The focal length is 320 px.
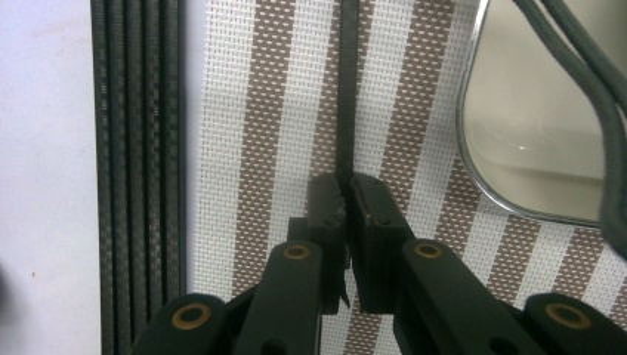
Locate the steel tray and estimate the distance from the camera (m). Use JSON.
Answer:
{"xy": [516, 126], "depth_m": 0.097}

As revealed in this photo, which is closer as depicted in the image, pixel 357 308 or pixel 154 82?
pixel 154 82

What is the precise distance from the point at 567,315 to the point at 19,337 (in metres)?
0.184

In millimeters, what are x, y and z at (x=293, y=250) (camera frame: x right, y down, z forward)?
(-4, 16, 71)

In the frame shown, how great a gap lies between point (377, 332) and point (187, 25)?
0.124 metres

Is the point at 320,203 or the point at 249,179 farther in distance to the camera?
the point at 249,179

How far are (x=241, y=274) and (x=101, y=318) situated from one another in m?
0.057

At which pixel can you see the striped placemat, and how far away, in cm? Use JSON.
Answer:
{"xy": [244, 111], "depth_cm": 10.2}

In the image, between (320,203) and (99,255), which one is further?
(99,255)

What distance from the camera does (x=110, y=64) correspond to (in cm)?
9.7

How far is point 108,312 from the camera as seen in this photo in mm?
119

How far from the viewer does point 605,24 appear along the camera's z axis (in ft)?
0.291

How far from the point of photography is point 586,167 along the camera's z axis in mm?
99

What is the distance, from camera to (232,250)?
11.5 centimetres

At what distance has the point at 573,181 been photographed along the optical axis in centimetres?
10.1

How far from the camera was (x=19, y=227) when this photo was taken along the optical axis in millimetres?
117

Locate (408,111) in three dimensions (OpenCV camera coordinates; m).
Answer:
(0.030, -0.021, 0.099)

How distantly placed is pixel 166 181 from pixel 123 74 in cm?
3.5

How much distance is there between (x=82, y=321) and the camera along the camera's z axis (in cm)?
12.7
